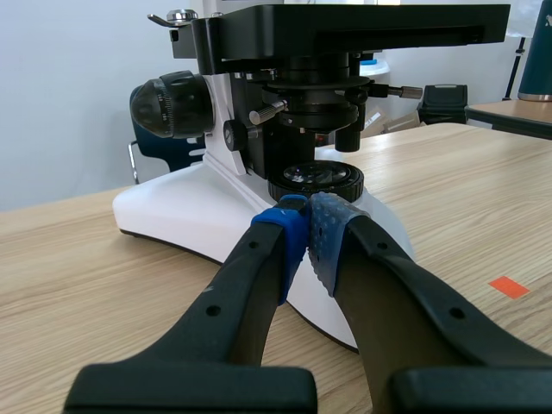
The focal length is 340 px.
1. Depth of pixel [240, 230] minus depth of pixel [489, 328]?
approximately 170 millimeters
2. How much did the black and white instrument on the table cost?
I can't tell its price from the photo.
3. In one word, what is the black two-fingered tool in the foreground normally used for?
Gripping
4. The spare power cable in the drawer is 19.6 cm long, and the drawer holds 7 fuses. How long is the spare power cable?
The spare power cable is 19.6 cm long.
5. Can you tell how far the round lamp lens near [315, 178] is from the camera?
approximately 215 millimeters
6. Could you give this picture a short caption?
A robot gripper with blue-tipped fingers reaches toward a black and white instrument on a wooden table.
